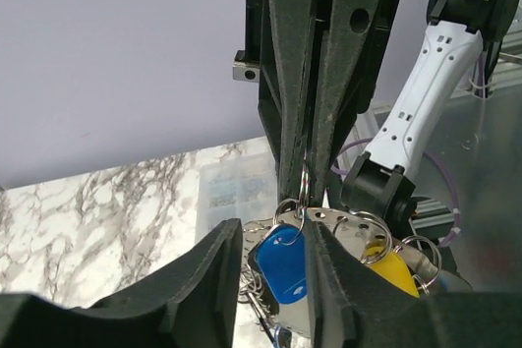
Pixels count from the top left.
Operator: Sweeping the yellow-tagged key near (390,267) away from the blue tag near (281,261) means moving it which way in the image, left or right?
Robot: right
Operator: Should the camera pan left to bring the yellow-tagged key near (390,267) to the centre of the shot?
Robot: no
